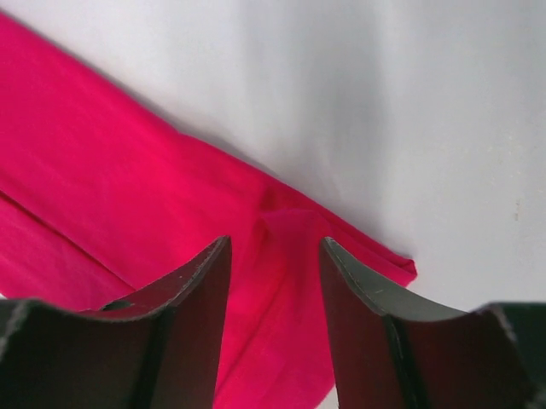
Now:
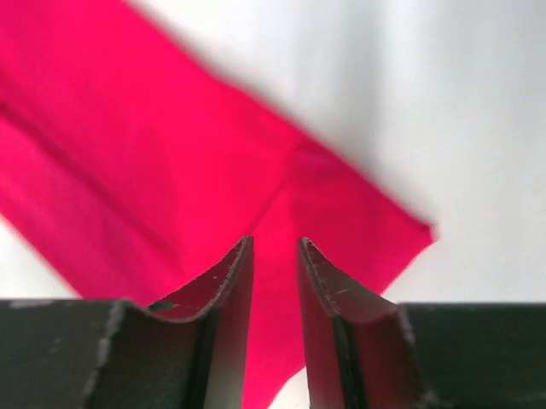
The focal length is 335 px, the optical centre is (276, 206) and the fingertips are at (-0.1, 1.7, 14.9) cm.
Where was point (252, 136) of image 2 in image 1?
[220, 186]
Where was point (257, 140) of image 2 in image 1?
[225, 189]
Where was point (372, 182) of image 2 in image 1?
[348, 222]
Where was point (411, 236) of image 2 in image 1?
[392, 272]
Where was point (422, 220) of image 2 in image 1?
[401, 256]
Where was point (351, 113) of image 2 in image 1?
[314, 157]
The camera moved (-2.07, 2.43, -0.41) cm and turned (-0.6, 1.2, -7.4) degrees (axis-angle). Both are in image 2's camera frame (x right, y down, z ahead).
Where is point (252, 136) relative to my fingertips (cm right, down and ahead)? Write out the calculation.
In image 1: (220, 186)
Lens distortion: small
Without the rotation = (220, 186) rotated by (0.6, -1.2, 7.4) degrees = (216, 175)
Disparity in y = 175 − 136 = 39 px
Pixels from centre = 175 − 206 = -31 px
Depth = (focal length × move down − pixels from centre × move ahead) ÷ disparity = (335 × 2.43 − (-31) × (-0.41)) ÷ 39 = (814.05 − 12.71) ÷ 39 = 801.34 ÷ 39 = 20.5 cm
Right of the camera = (x − centre x) × depth ÷ focal length = (252 − 276) × 20.5 ÷ 335 = -1.5 cm
Down from the camera = (y − centre y) × depth ÷ focal length = (136 − 206) × 20.5 ÷ 335 = -4.3 cm
From the fingertips = (right, down, depth) − fingertips = (-1.5, -4.3, 20.5) − (-0.1, 1.7, 14.9) = (-1.4, -6.0, 5.6) cm
Is that point where the fingertips would close? no
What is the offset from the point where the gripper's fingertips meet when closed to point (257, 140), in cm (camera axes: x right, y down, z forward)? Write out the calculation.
In image 1: (225, 189)
Lens distortion: small
Without the rotation = (225, 189) rotated by (0.6, -1.2, 7.4) degrees = (221, 179)
Disparity in y = 179 − 140 = 39 px
Pixels from centre = 179 − 206 = -27 px
Depth = (focal length × move down − pixels from centre × move ahead) ÷ disparity = (335 × 2.43 − (-27) × (-0.41)) ÷ 39 = (814.05 − 11.07) ÷ 39 = 802.98 ÷ 39 = 20.6 cm
Right of the camera = (x − centre x) × depth ÷ focal length = (257 − 276) × 20.6 ÷ 335 = -1.2 cm
Down from the camera = (y − centre y) × depth ÷ focal length = (140 − 206) × 20.6 ÷ 335 = -4.1 cm
From the fingertips = (right, down, depth) − fingertips = (-1.2, -4.1, 20.6) − (-0.1, 1.7, 14.9) = (-1.1, -5.8, 5.7) cm
Is that point where the fingertips would close? no
